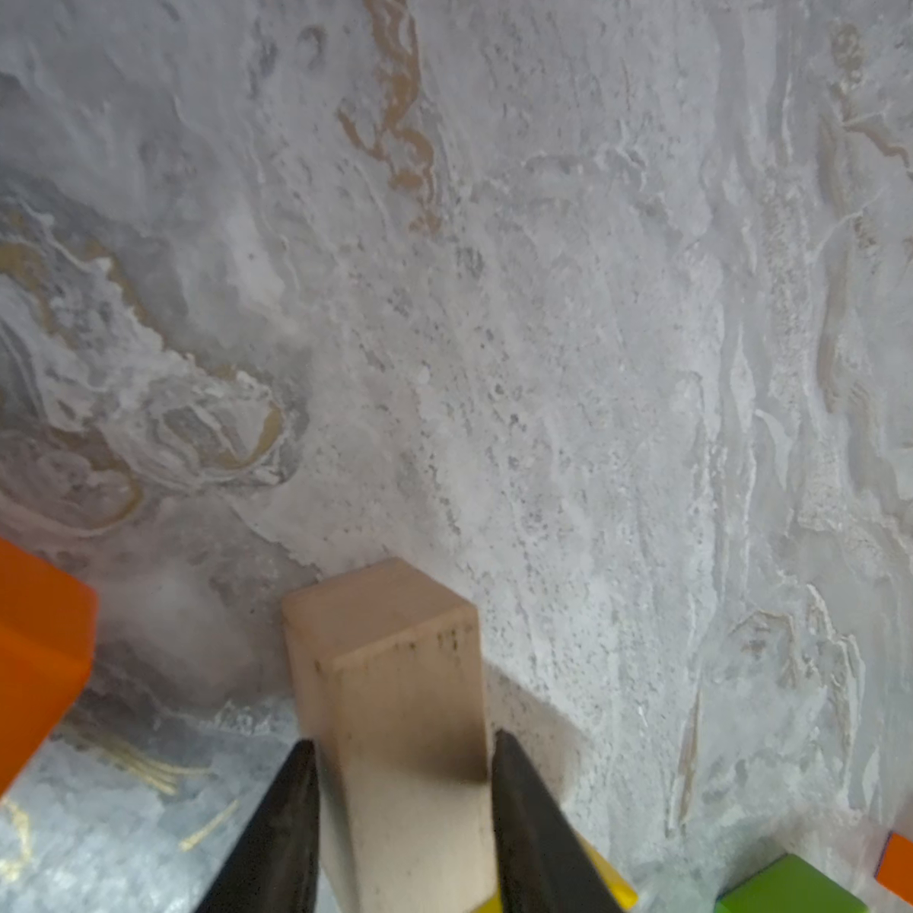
1. How far are the tips of the gripper jaws from the plain tan block at 392,696 (cm)?
1.9
